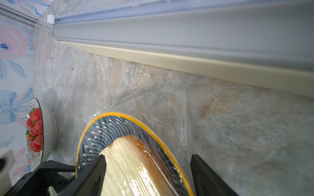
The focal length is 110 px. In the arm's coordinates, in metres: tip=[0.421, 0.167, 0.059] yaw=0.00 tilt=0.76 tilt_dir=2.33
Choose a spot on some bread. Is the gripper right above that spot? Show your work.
Bread: pixel (129, 169)
Going straight down, the gripper lands at: (171, 144)
Offset right in the image ≈ -0.035 m
Offset up in the image ≈ -0.022 m
Image right, in the arm's axes = (cos(yaw), sin(yaw)) = (cos(0.00), sin(0.00)) = (1.000, 0.000)
Image up, in the arm's axes = (-sin(yaw), cos(yaw)) = (0.000, 1.000)
Move = offset right × image right + offset up × image up = -0.035 × (1.000, 0.000) + (-0.022) × (0.000, 1.000) = (-0.035, -0.022) m
Goal = tip + move = (0.421, 0.167) + (-0.035, -0.022) = (0.386, 0.145) m
Distance to move = √((-0.035)² + (-0.022)²) = 0.041 m
Lined up (within 0.02 m)? 0.041 ≥ 0.02, so no
